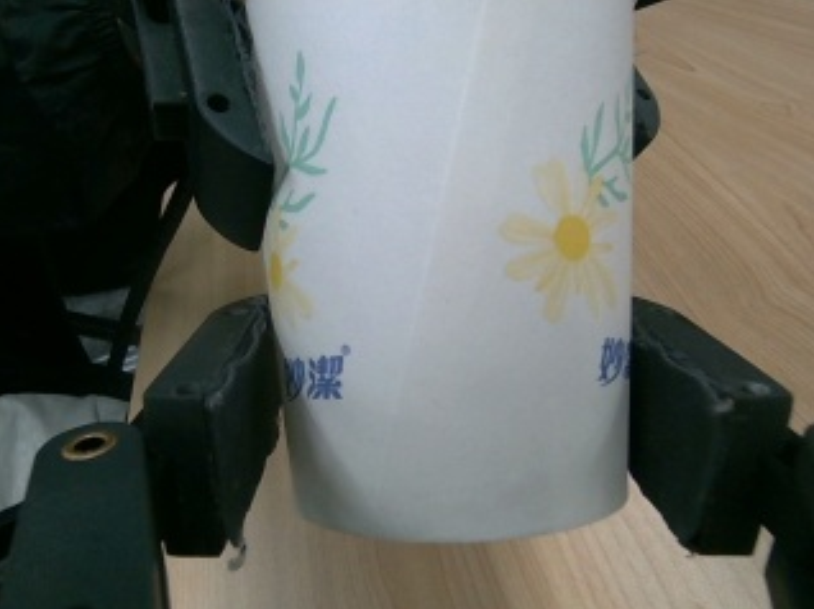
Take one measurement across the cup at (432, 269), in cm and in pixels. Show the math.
Physical span ≈ 5.2 cm
Endpoints: (267, 269), (630, 269)
Apparent span = 630 − 267 = 363 px
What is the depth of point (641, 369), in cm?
8.3
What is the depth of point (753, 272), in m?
0.25
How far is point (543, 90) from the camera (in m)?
0.07
